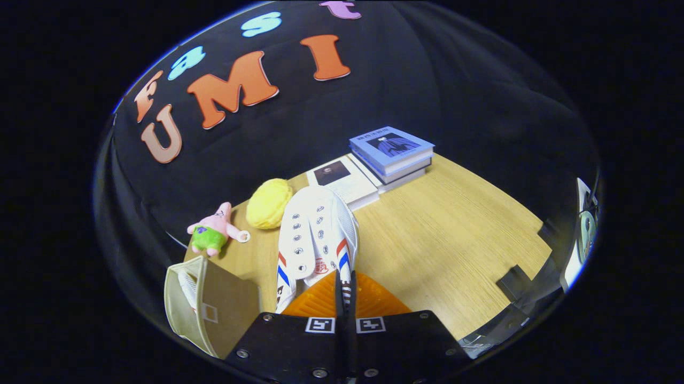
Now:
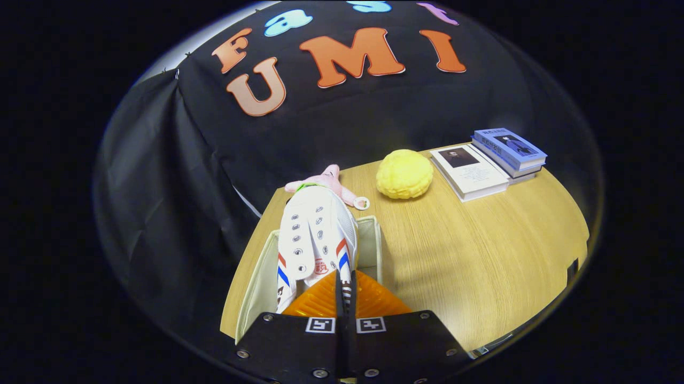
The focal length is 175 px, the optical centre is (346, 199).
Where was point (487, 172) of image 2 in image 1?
[352, 185]
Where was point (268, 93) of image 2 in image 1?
[169, 140]
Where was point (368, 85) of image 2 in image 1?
[247, 116]
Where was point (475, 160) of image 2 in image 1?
[347, 172]
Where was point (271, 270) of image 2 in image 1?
[177, 297]
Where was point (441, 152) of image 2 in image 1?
[316, 171]
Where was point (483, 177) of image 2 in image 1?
[347, 192]
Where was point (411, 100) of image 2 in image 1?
[287, 122]
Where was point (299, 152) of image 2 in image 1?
[203, 191]
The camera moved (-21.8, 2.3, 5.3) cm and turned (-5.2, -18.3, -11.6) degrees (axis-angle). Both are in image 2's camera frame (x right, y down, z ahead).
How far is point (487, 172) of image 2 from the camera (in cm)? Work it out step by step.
Match in image 1: (352, 185)
Lens distortion: too large to triangulate
Depth by eye ≈ 37.8 cm
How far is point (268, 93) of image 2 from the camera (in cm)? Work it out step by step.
Match in image 1: (169, 140)
Lens distortion: too large to triangulate
Depth by eye ≈ 56.4 cm
